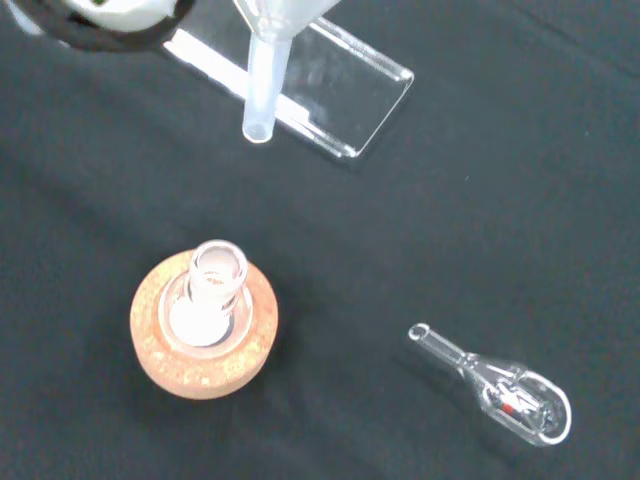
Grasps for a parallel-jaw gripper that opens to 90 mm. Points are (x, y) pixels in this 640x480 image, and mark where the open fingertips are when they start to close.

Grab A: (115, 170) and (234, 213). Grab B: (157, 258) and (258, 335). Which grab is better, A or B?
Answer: B

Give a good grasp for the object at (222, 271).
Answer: [[160, 247], [285, 289]]

